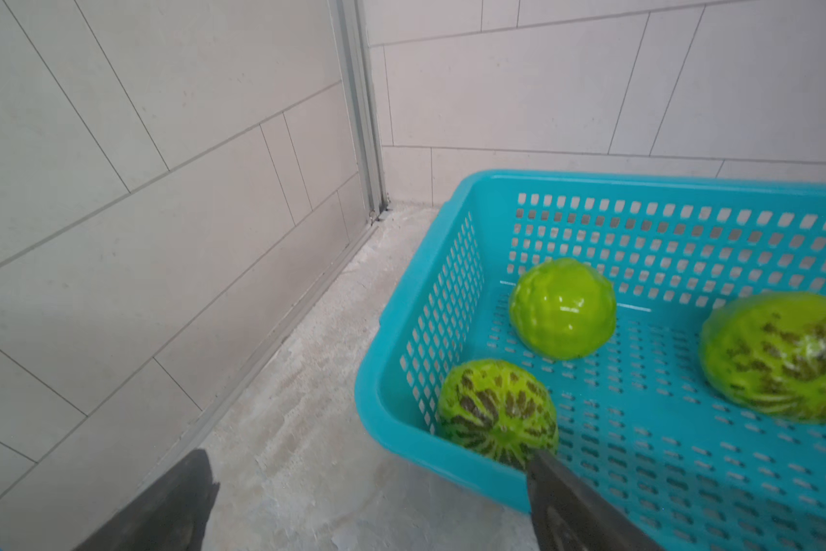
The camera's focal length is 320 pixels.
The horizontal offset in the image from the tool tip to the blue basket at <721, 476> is 21 centimeters right.
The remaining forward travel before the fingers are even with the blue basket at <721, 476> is 6 centimeters.
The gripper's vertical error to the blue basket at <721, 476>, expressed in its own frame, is 10 centimeters down.
